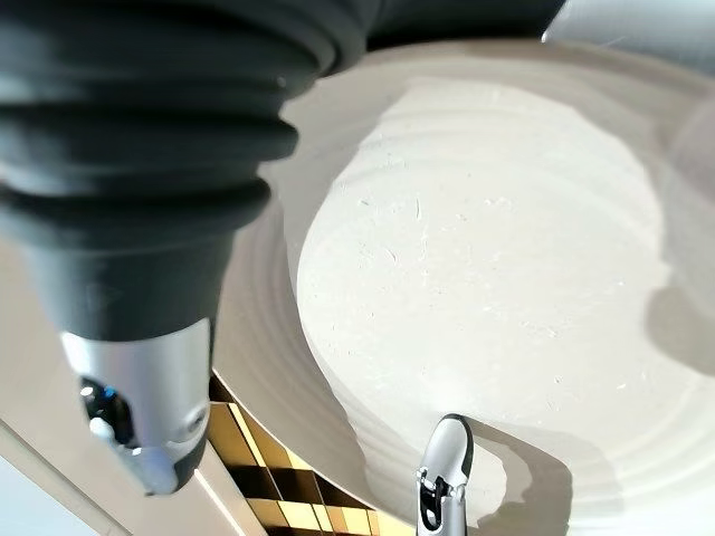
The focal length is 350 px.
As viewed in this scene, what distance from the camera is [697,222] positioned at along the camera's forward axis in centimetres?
7.6

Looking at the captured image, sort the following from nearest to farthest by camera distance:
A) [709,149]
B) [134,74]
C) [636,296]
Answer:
[134,74] → [709,149] → [636,296]

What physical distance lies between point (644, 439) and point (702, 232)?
66 millimetres

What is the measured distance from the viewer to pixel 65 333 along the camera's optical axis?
0.066m

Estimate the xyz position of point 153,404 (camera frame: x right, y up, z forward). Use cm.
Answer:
(-4.1, -2.7, 7.8)

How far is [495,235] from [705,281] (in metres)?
0.049

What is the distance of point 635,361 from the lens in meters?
0.107

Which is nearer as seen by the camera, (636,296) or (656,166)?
(656,166)

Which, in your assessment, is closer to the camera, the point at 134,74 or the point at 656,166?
the point at 134,74

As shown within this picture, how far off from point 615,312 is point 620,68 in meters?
0.068

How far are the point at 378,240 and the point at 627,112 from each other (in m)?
0.066

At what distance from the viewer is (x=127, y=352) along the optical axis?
71 millimetres

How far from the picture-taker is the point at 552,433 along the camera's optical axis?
0.134 m

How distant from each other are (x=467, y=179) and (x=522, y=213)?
0.059 ft

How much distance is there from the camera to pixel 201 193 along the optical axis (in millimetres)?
63

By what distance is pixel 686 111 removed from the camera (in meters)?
0.072

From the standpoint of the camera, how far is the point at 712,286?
8.3 cm

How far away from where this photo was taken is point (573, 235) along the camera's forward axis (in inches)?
3.98

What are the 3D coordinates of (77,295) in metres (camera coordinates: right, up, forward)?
(-0.046, -0.002, 0.062)

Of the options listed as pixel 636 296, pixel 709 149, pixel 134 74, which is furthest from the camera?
pixel 636 296

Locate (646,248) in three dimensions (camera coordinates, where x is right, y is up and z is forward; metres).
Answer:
(0.080, 0.010, 0.093)

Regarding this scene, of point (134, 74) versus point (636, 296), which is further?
point (636, 296)
